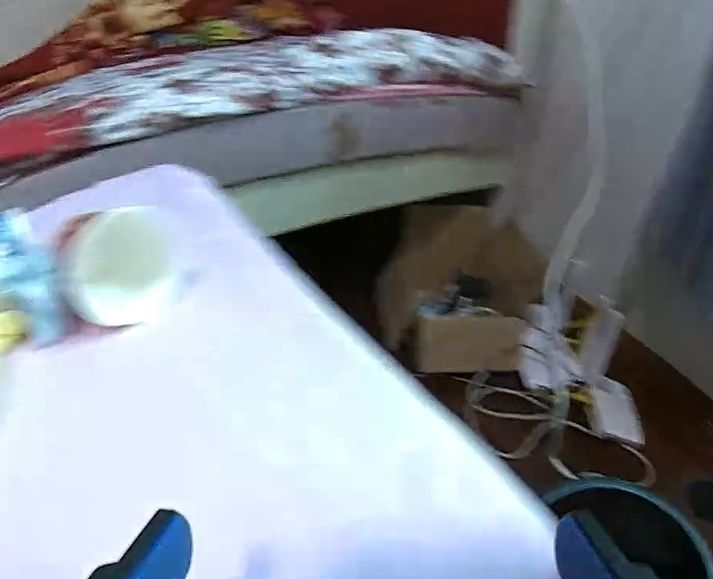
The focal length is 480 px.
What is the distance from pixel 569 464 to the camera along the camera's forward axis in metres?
0.70

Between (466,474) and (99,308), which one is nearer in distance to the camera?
(466,474)

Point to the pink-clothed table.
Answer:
(242, 477)

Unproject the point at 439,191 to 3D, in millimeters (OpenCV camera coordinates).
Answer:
(159, -194, 916)

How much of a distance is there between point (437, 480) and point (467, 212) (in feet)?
2.92

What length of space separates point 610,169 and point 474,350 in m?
0.46

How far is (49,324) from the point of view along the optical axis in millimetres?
252

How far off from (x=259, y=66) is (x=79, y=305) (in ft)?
1.73

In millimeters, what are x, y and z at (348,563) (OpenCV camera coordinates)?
(-3, 98, 152)

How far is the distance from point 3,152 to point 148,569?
580mm

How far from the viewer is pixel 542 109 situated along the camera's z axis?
92.5cm

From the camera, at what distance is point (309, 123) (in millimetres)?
670

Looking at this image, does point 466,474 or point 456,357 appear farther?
point 456,357

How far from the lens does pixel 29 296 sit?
0.781ft

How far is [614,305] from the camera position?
90.3 centimetres

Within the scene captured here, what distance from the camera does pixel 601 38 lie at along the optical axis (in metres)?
0.75

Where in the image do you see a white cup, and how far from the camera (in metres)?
(121, 273), 0.260 metres

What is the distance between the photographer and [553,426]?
2.481 feet

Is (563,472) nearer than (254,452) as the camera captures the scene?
No
